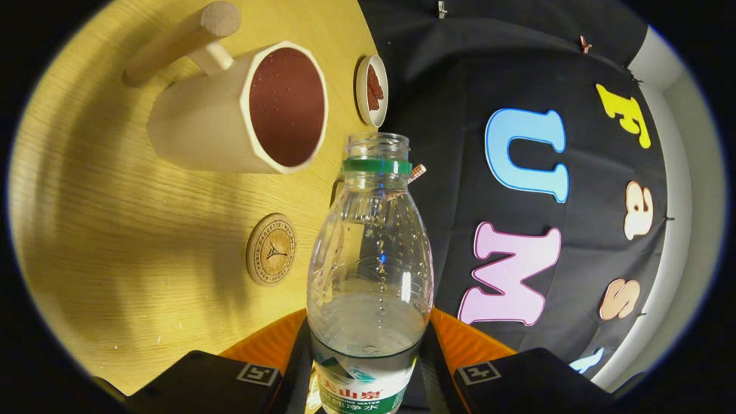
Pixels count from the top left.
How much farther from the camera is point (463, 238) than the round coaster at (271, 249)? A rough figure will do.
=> Around 0.38 m deeper.
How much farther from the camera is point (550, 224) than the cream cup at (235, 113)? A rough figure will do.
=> Around 0.49 m deeper.
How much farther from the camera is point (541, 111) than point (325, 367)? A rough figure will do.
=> Around 0.51 m deeper.
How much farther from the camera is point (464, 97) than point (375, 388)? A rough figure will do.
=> Around 0.59 m deeper.
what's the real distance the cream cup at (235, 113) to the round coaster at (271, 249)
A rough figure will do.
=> Looks like 0.20 m.
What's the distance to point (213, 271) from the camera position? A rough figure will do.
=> Its depth is about 0.18 m.
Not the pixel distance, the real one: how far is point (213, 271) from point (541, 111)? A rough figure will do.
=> It's about 0.93 m.
